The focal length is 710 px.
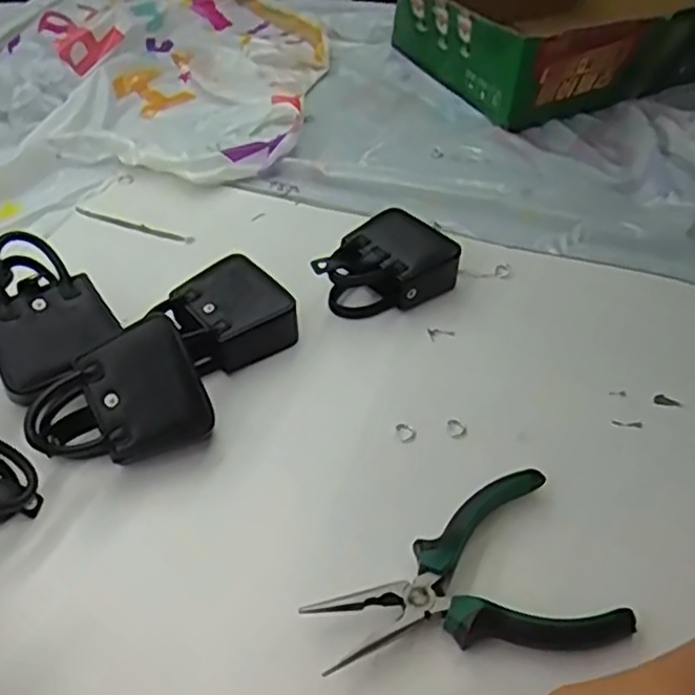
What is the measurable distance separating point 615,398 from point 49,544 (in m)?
0.357

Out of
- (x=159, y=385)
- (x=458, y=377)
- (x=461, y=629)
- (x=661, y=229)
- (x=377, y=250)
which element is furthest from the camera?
(x=661, y=229)

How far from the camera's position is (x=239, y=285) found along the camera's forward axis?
0.492 m

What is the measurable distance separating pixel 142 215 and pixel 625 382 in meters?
0.407

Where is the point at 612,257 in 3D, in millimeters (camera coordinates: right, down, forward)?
(215, -73, 572)

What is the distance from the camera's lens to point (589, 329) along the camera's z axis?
49.9 cm

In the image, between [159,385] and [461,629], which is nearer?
[461,629]

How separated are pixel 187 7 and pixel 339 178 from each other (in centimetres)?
39.5

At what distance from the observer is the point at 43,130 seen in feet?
2.130

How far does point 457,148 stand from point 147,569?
1.614 feet

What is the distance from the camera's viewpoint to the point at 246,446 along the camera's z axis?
16.85 inches

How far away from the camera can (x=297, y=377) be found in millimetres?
467

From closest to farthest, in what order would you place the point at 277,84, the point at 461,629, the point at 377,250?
the point at 461,629 < the point at 377,250 < the point at 277,84

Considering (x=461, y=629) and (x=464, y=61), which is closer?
(x=461, y=629)

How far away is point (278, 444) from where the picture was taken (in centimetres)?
42.7

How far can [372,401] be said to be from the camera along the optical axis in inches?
18.00

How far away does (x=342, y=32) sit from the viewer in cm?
86.5

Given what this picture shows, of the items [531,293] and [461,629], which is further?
[531,293]

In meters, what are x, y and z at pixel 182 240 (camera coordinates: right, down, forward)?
(-0.137, -0.088, 0.584)

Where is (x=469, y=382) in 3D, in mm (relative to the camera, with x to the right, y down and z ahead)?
(81, 23, 466)

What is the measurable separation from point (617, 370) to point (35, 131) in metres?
0.545

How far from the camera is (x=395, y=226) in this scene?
0.535m

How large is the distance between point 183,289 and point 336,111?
361 mm
